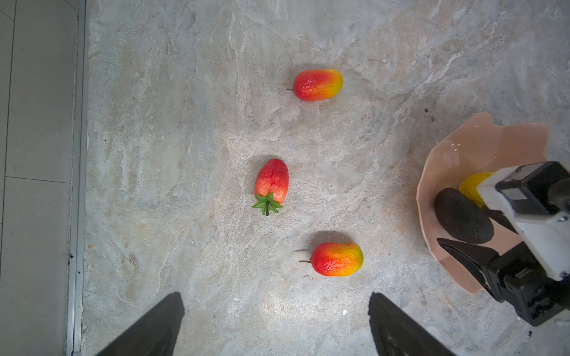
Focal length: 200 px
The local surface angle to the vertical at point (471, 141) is 60°.
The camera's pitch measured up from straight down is 8°.
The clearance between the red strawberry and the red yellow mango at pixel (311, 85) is 0.10 metres.
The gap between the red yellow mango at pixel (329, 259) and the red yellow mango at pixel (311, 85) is 0.21 metres.
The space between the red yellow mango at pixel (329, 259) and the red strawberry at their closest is 0.08 metres.
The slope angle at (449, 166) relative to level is 11°.
